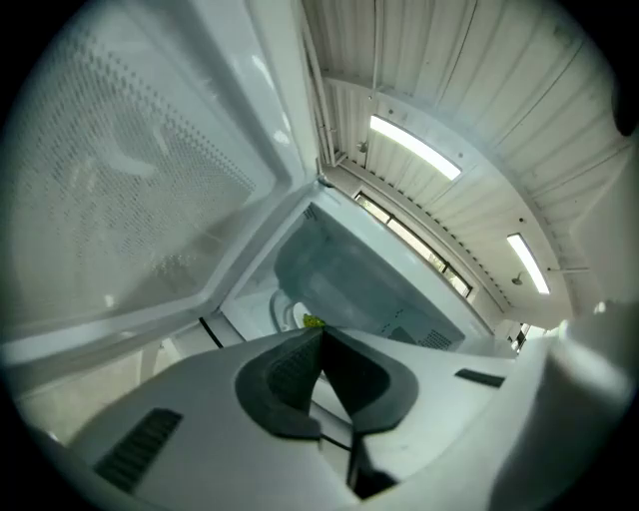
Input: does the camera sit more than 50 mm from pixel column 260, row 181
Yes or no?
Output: yes
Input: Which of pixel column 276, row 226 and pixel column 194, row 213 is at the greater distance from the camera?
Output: pixel column 276, row 226
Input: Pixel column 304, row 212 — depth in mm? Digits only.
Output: 171
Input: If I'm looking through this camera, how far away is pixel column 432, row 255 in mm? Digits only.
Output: 2653
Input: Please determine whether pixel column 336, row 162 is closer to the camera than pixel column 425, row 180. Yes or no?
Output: no
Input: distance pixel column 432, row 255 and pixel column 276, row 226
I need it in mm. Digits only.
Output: 3411
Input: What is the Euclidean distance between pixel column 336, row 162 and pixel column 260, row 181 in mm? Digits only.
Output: 3123
